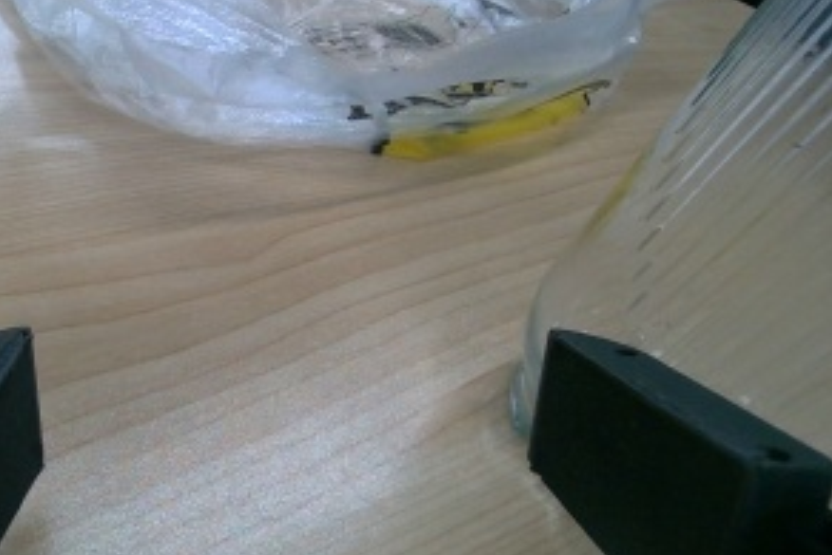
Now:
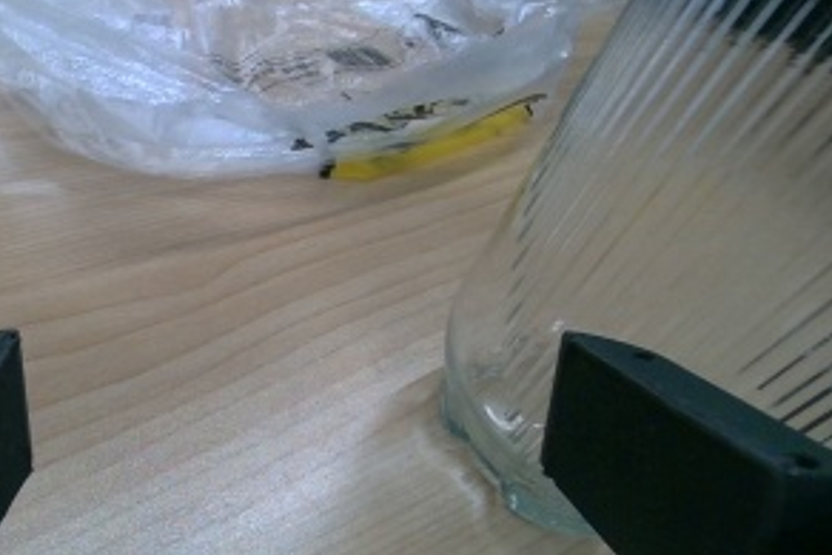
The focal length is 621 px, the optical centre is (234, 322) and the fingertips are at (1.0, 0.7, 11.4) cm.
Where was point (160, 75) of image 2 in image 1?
[219, 22]
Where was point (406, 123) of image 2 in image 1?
[466, 101]
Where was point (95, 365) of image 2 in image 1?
[133, 338]
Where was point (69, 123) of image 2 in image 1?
[108, 76]
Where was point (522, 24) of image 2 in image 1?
[592, 4]
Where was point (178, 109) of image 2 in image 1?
[237, 60]
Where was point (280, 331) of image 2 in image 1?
[334, 313]
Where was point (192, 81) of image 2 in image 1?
[254, 30]
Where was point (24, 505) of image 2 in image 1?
[54, 490]
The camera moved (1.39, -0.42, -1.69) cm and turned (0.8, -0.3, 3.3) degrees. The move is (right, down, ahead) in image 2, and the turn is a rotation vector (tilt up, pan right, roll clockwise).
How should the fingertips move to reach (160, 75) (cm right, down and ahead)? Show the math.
Match in image 1: (219, 22)
Lens distortion: small
Corrected for the turn = (219, 22) rotated by (-0.8, 0.3, -3.3) degrees = (205, 34)
Parallax in x = 205 - 160 = 45 px
Pixels from centre = 205 - 234 = -29 px
Depth = (focal length * move right - pixels from centre * move ahead) / parallax = (621 * 1.39 - (-29) * (-1.69)) / 45 = (863.19 - 49.01) / 45 = 814.18 / 45 = 18.1 cm
Right of the camera = (x - centre x) * depth / focal length = (160 - 234) * 18.1 / 621 = -2.2 cm
Down from the camera = (y - centre y) * depth / focal length = (75 - 322) * 18.1 / 621 = -7.2 cm
From the fingertips = (right, down, depth) - fingertips = (-2.2, -7.2, 18.1) - (1.0, 0.7, 11.4) = (-3.2, -7.9, 6.7) cm
Between the fingers? no
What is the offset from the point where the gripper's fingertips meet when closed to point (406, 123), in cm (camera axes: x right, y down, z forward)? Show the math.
Match in image 1: (466, 101)
Lens distortion: small
Corrected for the turn = (466, 101) rotated by (-0.8, 0.3, -3.3) degrees = (456, 97)
Parallax in x = 456 - 406 = 50 px
Pixels from centre = 456 - 234 = 222 px
Depth = (focal length * move right - pixels from centre * move ahead) / parallax = (621 * 1.39 - 222 * (-1.69)) / 50 = (863.19 - (-375.18)) / 50 = 1238.37 / 50 = 24.8 cm
Right of the camera = (x - centre x) * depth / focal length = (406 - 234) * 24.8 / 621 = 6.9 cm
Down from the camera = (y - centre y) * depth / focal length = (123 - 322) * 24.8 / 621 = -7.9 cm
From the fingertips = (right, down, depth) - fingertips = (6.9, -7.9, 24.8) - (1.0, 0.7, 11.4) = (5.9, -8.6, 13.4) cm
Between the fingers? no
